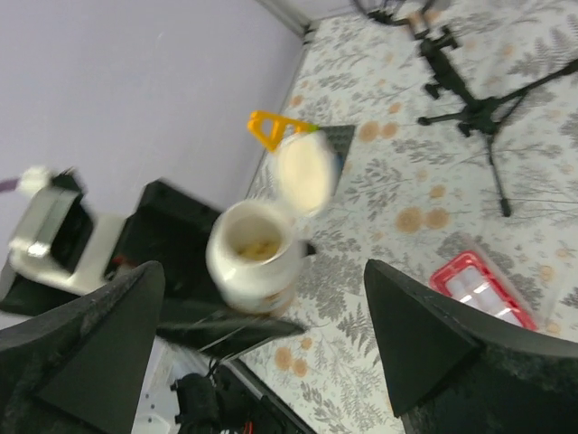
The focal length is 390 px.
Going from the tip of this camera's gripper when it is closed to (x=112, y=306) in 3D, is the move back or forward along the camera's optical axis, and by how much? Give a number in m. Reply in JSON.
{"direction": "back", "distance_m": 0.051}

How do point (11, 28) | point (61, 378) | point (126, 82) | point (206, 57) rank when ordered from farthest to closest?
1. point (206, 57)
2. point (126, 82)
3. point (11, 28)
4. point (61, 378)

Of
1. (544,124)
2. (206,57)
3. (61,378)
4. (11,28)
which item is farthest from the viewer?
(206,57)

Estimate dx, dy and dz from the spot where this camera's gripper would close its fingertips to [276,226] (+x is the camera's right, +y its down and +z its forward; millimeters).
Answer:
(4, -15, 38)

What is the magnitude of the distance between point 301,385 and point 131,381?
0.545 metres

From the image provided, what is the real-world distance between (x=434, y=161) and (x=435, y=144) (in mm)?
27

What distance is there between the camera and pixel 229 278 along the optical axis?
19.0 centimetres

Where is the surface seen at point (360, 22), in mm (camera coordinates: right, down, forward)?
(137, -376, 765)

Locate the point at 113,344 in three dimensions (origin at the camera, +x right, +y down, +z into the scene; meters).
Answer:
(-0.046, 0.033, 0.099)

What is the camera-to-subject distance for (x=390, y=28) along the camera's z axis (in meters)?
0.704

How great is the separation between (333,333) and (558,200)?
33.7cm

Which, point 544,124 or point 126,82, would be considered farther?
point 126,82

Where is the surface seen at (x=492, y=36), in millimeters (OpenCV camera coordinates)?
(284, -252, 563)

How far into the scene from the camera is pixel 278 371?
647 mm

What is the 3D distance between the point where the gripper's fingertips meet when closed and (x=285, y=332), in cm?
10.9

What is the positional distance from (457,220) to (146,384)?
2.513ft

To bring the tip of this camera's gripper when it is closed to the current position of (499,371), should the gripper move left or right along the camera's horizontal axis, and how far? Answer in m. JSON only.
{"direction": "right", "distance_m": 0.045}

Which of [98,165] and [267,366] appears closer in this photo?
[267,366]

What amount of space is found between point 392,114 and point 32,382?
2.119ft

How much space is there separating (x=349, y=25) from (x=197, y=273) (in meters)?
0.682

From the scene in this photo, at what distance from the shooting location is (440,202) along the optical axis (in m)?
0.543

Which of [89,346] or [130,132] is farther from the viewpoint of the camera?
[130,132]

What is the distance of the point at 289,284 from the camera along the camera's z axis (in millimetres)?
205

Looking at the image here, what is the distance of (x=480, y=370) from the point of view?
2.85 inches

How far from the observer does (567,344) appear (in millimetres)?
77

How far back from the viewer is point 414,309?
0.104 metres

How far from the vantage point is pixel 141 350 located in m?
0.120
